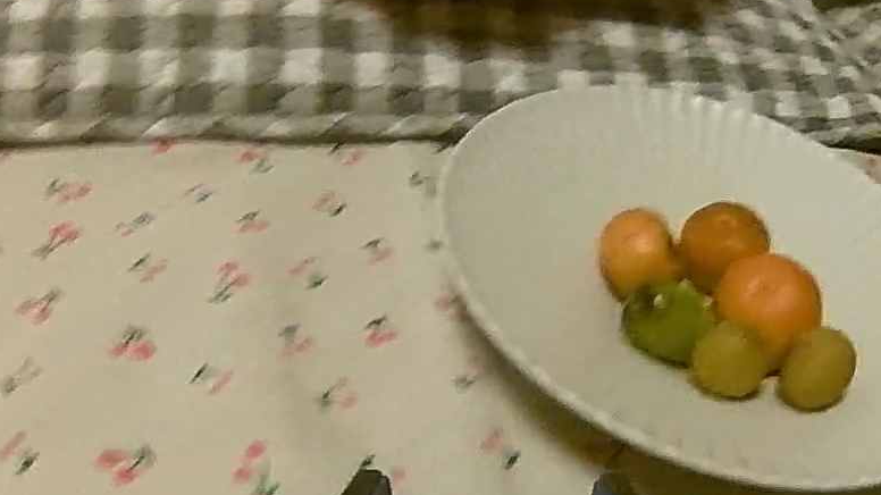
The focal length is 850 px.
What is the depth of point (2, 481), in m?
0.217
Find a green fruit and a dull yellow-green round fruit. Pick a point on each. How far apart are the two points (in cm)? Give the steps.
Green fruit: at (663, 316), depth ~ 28.5 cm
Dull yellow-green round fruit: at (821, 362), depth ~ 26.7 cm
Difference in the image plane ~ 5.3 cm
Depth difference = 28.5 - 26.7 = 1.8 cm
Straight-line distance = sqrt(difference in the image plane**2 + depth difference**2) = sqrt(5.3**2 + 1.8**2) = 5.6 cm
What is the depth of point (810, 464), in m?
0.236
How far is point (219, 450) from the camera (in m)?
0.241
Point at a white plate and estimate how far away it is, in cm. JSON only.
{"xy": [531, 189], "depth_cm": 32.5}
